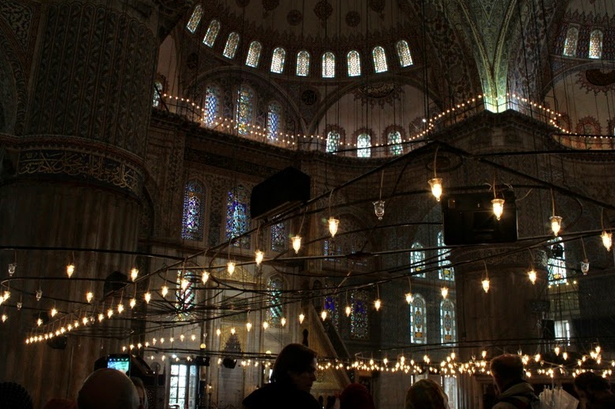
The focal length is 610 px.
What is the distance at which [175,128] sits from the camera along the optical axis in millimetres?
18024

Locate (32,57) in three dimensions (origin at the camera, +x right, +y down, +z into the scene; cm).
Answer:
(-514, -275, 1145)

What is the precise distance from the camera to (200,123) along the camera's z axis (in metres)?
18.7

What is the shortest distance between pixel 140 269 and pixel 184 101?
5499mm

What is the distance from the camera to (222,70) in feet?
66.2

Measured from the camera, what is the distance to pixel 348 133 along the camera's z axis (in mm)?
21943

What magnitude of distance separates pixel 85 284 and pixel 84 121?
9.55ft

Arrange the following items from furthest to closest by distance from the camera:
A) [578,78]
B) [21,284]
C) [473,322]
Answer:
[578,78]
[473,322]
[21,284]

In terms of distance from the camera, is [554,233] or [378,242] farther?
[378,242]

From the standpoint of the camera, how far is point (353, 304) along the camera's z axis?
20732 mm

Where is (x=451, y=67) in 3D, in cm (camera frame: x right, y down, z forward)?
(437, -414, 1857)

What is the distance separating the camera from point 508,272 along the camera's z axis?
16.4 meters

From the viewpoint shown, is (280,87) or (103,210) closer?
(103,210)

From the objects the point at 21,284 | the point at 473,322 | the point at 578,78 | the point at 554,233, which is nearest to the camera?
the point at 554,233

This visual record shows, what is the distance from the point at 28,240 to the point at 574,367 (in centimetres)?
1303

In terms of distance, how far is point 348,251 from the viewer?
20756mm

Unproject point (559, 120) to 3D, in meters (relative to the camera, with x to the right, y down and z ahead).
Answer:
(8.08, -2.68, 19.63)

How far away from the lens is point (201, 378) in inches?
701

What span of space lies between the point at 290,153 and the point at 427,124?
519 inches

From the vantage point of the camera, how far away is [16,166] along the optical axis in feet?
35.1

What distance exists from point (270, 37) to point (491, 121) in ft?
26.8

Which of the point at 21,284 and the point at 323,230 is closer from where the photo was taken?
the point at 21,284

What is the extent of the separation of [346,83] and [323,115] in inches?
54.0
